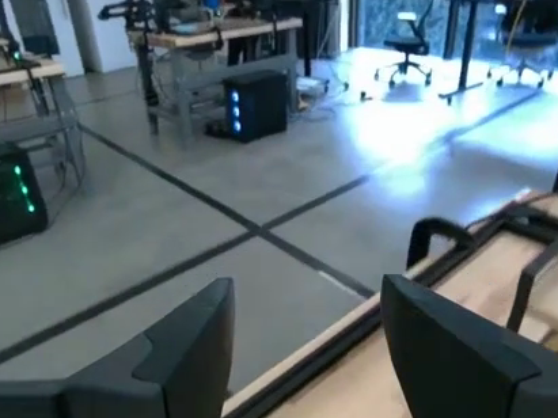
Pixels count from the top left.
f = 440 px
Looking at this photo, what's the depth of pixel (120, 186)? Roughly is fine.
303 centimeters
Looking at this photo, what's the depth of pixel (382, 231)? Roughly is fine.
242 centimeters
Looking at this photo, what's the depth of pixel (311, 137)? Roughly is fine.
374 centimeters
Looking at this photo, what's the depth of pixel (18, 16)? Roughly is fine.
528 centimeters
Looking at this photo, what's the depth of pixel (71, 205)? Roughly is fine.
281 centimeters
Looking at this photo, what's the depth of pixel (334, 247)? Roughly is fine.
229 centimeters
